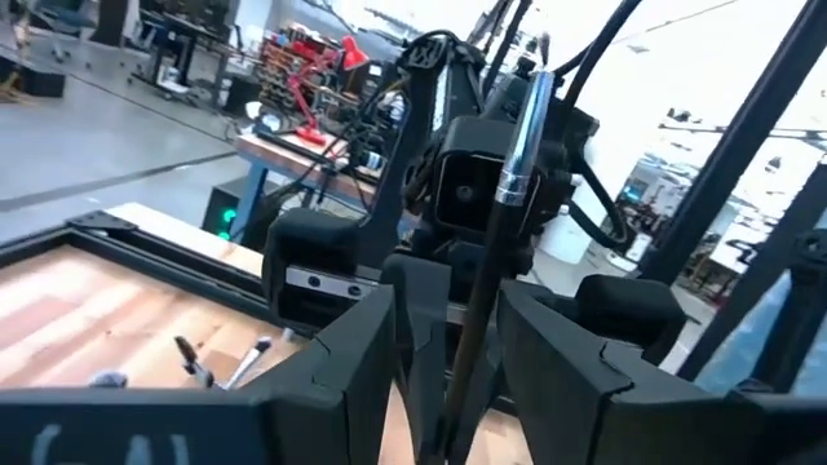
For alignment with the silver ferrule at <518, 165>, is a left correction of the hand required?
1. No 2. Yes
1.
